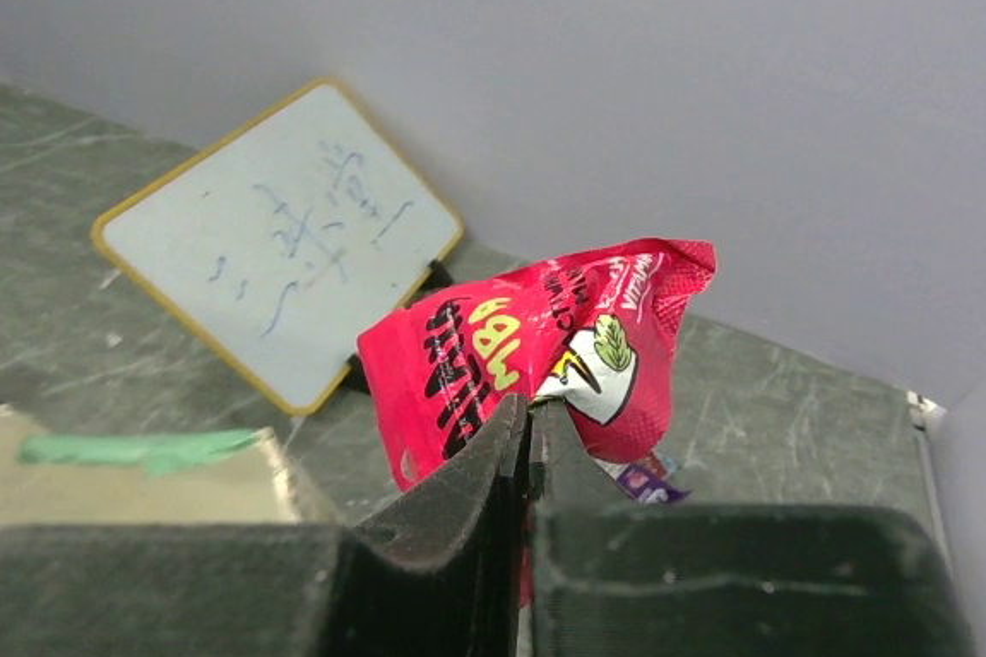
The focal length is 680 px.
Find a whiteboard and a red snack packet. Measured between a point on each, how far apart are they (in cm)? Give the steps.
Whiteboard: at (283, 240), depth ≈ 58.1 cm
Red snack packet: at (576, 327), depth ≈ 15.1 cm
Difference across the image ≈ 25.6 cm
Depth difference = 58.1 - 15.1 = 43.0 cm
Straight-line distance = √(difference across the image² + depth difference²) = √(25.6² + 43.0²) = 50.0 cm
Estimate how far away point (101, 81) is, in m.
0.736
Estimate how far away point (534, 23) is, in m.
0.589
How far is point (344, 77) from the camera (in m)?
0.670
